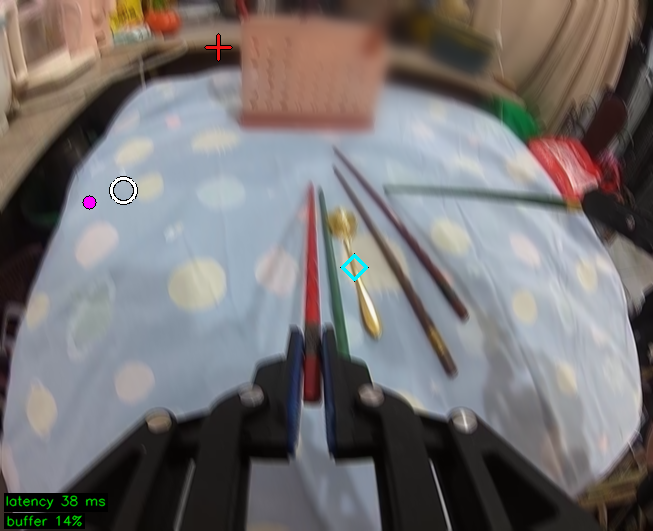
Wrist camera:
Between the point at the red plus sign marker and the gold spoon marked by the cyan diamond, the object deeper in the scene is the point at the red plus sign marker.
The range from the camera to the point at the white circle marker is 0.26 m.
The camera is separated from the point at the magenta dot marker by 0.24 m.
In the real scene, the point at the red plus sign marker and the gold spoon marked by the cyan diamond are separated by 0.65 m, point to point.
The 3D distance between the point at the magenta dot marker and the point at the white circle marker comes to 0.04 m.
